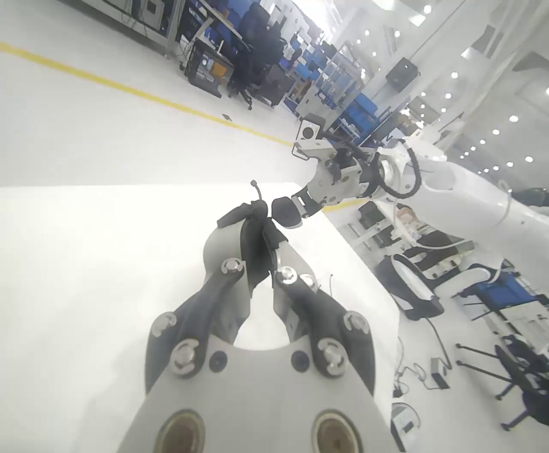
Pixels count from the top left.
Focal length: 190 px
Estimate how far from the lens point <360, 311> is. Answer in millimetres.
521 millimetres
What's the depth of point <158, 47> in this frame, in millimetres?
2428 millimetres
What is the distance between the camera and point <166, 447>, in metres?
0.044 metres
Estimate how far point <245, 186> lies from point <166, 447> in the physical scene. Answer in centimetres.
54.8 centimetres
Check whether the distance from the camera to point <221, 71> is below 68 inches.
no
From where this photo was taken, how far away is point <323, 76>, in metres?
4.827 metres
